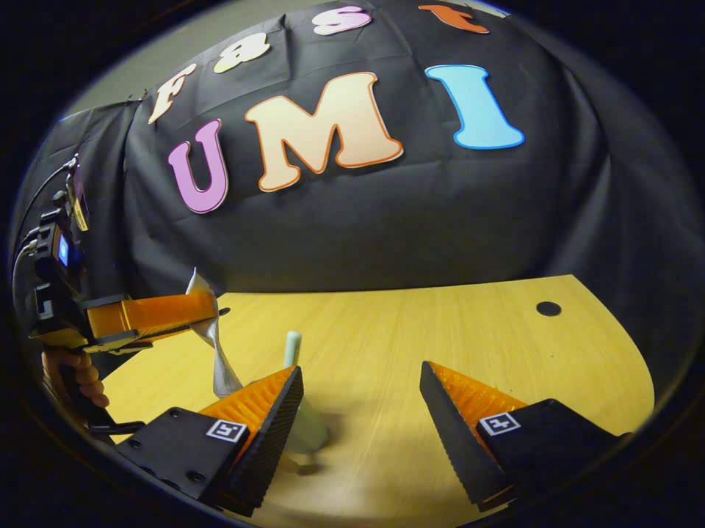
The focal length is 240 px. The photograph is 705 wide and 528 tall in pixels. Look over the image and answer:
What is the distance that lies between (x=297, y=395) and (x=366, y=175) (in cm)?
48.3

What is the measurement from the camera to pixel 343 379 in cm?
31.4

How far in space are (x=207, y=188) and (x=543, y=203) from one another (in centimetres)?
88.4

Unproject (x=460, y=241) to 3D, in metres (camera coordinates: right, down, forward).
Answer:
(0.241, -0.058, 0.487)

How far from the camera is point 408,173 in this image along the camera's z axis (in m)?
0.46

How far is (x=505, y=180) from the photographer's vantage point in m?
0.40

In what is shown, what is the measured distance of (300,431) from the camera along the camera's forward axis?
0.559 feet

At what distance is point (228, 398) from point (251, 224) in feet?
1.92

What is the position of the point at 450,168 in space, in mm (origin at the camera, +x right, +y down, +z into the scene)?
(205, -232, 430)

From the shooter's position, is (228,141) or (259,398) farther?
(228,141)

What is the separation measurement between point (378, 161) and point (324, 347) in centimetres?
44.4

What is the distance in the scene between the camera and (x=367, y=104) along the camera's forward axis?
16.24 inches

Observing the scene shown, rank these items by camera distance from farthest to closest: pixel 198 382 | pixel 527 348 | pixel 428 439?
pixel 198 382 > pixel 527 348 > pixel 428 439

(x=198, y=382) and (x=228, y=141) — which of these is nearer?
(x=198, y=382)

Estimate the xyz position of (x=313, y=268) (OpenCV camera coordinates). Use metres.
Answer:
(-0.102, 0.014, 0.616)

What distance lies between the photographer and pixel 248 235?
0.62m

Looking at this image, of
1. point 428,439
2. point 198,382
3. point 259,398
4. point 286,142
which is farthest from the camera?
point 286,142

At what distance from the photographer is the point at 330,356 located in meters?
0.37

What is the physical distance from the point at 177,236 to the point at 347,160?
661mm

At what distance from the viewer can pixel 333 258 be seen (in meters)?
0.59

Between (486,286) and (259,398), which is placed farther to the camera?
(486,286)

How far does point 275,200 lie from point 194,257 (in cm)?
41.6

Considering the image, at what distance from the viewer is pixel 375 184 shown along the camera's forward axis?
487mm
